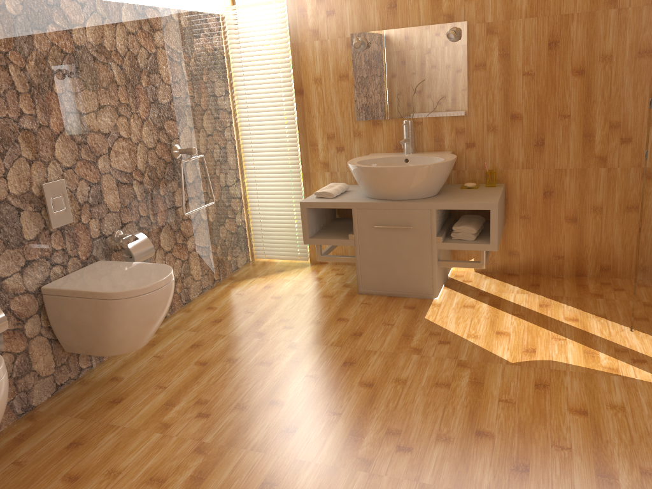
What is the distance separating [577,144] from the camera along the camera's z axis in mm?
3190

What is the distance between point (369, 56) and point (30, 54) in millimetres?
1893

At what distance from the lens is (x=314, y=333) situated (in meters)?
2.95

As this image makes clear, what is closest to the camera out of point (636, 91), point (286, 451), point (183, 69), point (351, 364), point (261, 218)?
point (286, 451)

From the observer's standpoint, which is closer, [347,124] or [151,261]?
[151,261]

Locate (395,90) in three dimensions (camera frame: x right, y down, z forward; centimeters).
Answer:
(42, -94, 346)

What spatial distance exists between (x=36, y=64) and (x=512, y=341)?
8.04 feet

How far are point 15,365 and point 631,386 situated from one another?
2.50 metres

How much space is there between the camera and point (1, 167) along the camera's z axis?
7.33 ft

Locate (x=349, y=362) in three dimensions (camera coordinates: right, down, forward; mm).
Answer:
(108, 548, 2621)

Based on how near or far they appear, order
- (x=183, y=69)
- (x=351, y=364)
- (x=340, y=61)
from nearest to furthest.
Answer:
1. (x=351, y=364)
2. (x=183, y=69)
3. (x=340, y=61)

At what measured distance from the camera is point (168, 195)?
3.22 metres

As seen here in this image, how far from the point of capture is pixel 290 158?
3.85 meters

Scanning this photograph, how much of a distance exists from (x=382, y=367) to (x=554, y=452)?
0.83m

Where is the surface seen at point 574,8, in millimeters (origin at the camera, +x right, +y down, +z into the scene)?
(1318, -1253, 3000)

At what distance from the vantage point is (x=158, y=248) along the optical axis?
3159mm

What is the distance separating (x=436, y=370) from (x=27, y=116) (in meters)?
2.04

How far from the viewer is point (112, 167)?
110 inches

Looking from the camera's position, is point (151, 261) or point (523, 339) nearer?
point (523, 339)

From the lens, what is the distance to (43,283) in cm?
244

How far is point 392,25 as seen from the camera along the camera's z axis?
3.36m

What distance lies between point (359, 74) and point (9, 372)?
249 cm

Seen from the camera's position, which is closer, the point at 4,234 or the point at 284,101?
the point at 4,234
